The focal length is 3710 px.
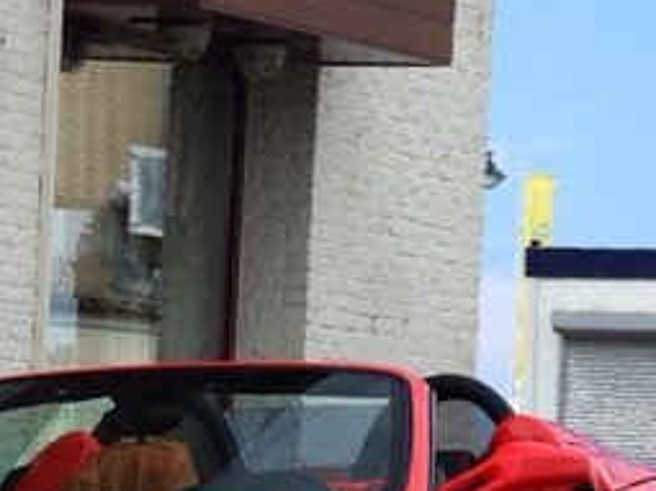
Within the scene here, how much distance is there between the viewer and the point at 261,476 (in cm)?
812

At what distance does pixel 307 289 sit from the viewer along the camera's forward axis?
63.3ft

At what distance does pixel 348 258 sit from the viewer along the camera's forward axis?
19.7 meters

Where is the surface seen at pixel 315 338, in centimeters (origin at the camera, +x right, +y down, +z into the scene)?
(-7, 48, 1933)

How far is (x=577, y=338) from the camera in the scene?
34.4 metres

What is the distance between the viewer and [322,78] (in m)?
19.4

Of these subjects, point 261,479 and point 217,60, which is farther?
point 217,60

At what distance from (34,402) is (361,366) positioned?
2.60ft

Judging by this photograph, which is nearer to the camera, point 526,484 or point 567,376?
point 526,484

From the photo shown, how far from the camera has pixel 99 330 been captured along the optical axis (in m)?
18.3

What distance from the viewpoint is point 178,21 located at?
58.2 feet

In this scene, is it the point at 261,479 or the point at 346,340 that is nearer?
the point at 261,479

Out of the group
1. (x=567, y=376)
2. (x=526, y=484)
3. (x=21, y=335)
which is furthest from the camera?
(x=567, y=376)

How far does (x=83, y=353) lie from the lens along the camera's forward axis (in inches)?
714

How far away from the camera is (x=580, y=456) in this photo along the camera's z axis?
26.4 feet

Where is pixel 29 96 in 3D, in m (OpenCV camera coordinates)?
(-1.36, -0.68, 16.89)

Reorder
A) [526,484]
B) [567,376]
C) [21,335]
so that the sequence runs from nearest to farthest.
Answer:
[526,484]
[21,335]
[567,376]

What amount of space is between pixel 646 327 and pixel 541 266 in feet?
4.24

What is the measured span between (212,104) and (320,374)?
10636mm

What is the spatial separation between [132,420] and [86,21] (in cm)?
963

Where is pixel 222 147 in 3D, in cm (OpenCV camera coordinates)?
(-55, -51, 1935)

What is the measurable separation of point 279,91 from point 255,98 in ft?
0.43

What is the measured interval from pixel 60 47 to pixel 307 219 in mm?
2436
